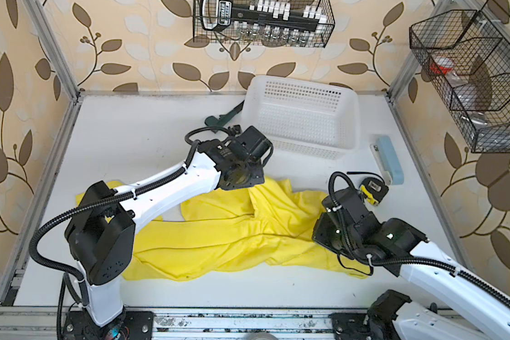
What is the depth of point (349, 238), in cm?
64.0
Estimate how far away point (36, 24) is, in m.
1.011
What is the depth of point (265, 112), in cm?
117.8
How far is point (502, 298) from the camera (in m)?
0.456
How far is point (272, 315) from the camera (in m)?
0.784
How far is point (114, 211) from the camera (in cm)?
50.2
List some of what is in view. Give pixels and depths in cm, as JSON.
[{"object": "red item in basket", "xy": [439, 66], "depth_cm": 82.6}, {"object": "black tool in basket", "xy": [218, 9], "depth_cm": 86.2}]
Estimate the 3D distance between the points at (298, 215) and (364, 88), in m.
0.657
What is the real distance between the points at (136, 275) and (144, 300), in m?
0.068
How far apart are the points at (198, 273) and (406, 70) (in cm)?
96.2
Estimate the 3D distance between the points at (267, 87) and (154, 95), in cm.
41.1
